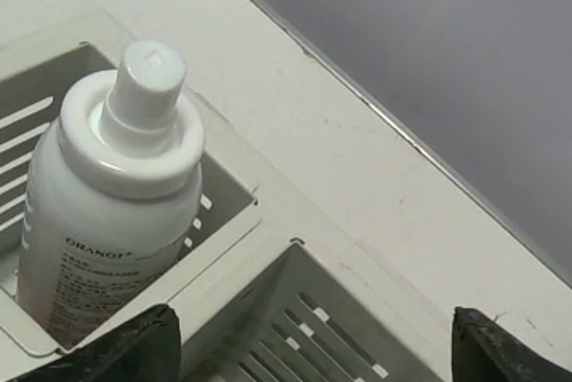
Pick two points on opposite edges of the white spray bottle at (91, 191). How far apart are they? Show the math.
Physical size ≈ 4.3 cm
Edge pixels: (26, 185), (201, 202)
Apparent size = √((201 - 26)² + (202 - 185)²) = 176 px
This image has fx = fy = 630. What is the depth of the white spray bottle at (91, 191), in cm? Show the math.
Distance = focal length · physical size / apparent size = 630 · 4.3 / 176 = 15.4 cm
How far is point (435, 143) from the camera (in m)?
0.498
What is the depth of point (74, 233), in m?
0.155
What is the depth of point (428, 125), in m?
0.493
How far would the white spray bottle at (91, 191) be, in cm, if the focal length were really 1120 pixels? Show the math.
Distance = focal length · physical size / apparent size = 1120 · 4.3 / 176 = 27.4 cm
